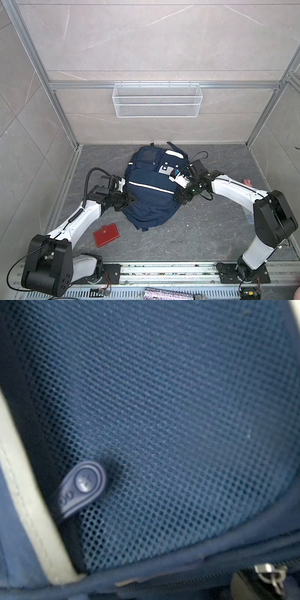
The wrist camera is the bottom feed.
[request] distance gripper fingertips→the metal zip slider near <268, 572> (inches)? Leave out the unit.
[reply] 2.1
